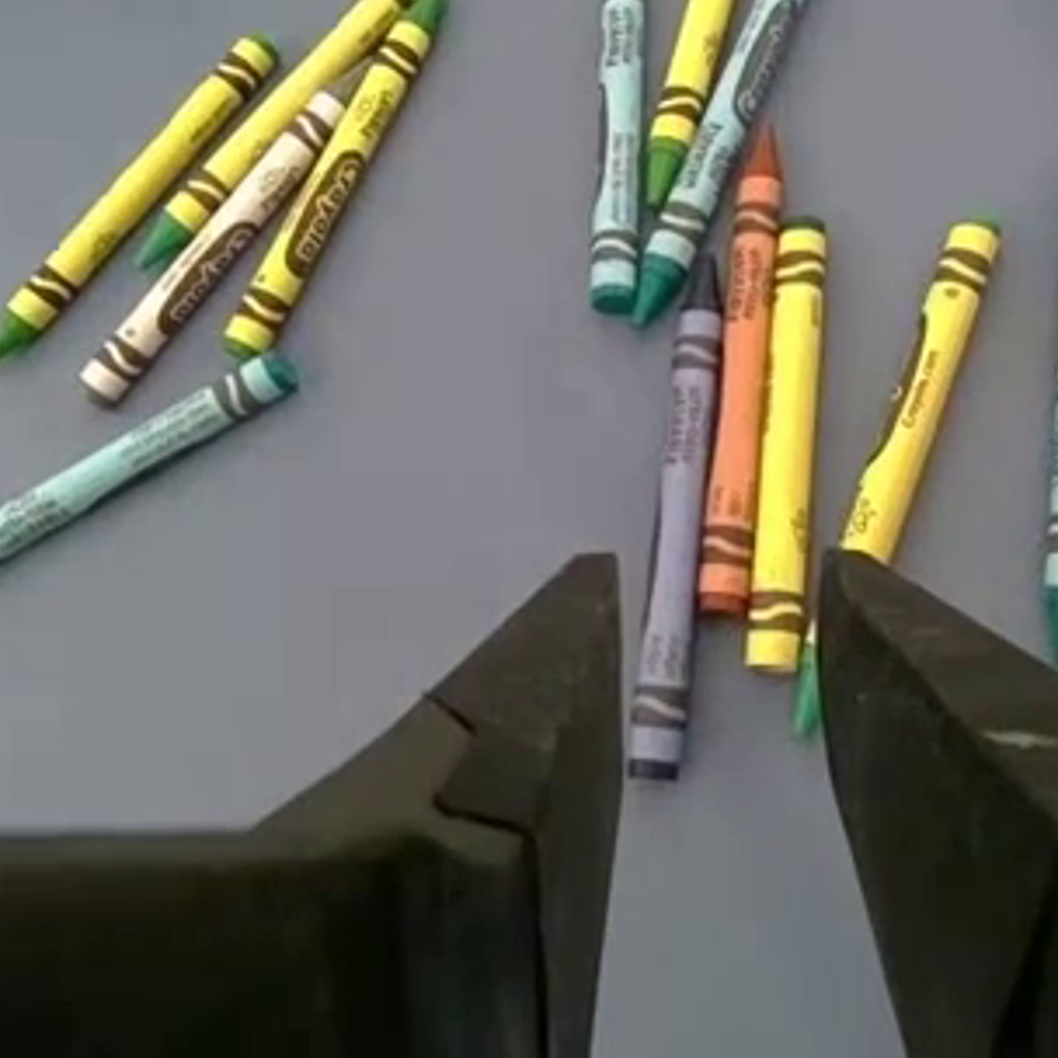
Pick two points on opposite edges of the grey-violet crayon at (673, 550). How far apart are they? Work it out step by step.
Real size ≈ 8.9 cm
Opposite edges: (653, 779), (699, 266)
Apparent size = sqrt((699 - 653)^2 + (779 - 266)^2) = 515 px
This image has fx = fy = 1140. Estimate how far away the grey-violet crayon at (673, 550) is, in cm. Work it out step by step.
Depth = focal length * real size / apparent size = 1140 * 8.9 / 515 = 19.7 cm
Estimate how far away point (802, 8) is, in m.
0.22
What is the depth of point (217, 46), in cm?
25.8
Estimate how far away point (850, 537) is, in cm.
18.1
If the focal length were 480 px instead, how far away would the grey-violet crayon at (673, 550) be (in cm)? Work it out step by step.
Depth = focal length * real size / apparent size = 480 * 8.9 / 515 = 8.3 cm
